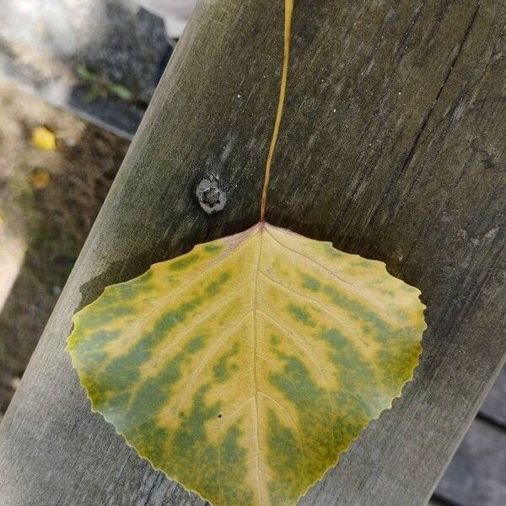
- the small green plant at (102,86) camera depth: 59.5 centimetres
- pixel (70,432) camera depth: 40.7 centimetres
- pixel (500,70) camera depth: 38.0 centimetres
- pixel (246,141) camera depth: 38.9 centimetres
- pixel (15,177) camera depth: 59.6 centimetres
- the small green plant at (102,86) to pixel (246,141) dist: 24.1 centimetres
